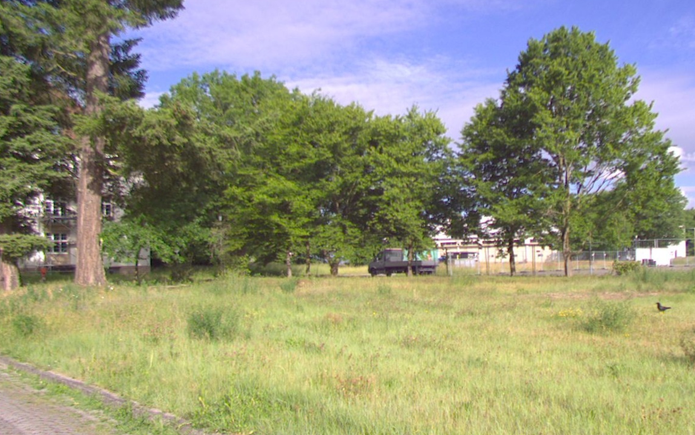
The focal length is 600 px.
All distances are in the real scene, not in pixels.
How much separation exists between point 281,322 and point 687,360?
26.2 ft

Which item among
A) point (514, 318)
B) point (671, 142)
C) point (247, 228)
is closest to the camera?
point (514, 318)

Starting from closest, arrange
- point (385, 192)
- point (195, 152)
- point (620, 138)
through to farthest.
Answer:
point (195, 152), point (620, 138), point (385, 192)

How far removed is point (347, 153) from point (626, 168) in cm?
1514

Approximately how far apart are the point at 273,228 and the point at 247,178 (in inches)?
181

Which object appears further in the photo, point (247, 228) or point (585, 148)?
point (247, 228)

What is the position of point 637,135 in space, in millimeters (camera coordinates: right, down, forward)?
(13107, -3615, 26331)

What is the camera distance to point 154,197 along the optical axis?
26.7 metres

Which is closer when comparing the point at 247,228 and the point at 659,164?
the point at 659,164

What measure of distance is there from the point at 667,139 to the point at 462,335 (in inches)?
740

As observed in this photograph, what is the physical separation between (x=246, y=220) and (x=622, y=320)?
2874 cm

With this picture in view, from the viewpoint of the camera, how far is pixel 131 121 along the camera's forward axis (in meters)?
20.5

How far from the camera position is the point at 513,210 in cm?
2600

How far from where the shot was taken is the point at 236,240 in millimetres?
39236

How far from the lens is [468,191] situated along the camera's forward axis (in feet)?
109

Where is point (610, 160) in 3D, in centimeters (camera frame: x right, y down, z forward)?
(1112, -235, 2466)

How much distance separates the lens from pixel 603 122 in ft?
87.8

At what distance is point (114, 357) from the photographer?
28.4ft

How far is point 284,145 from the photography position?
3665cm

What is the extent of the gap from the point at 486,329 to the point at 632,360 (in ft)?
9.40

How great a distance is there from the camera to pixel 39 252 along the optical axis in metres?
23.9

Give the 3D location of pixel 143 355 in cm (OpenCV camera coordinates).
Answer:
(-283, 188, 868)
